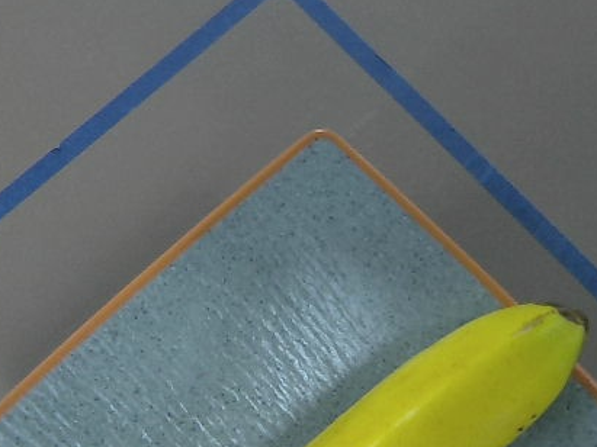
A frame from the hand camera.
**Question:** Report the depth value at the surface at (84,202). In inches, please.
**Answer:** 12 inches

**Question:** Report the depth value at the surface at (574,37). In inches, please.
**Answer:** 13 inches

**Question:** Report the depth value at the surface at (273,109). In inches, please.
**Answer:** 12 inches

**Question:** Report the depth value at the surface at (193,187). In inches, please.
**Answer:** 12 inches

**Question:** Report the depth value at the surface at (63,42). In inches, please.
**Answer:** 13 inches

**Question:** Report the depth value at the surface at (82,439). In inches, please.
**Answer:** 9 inches

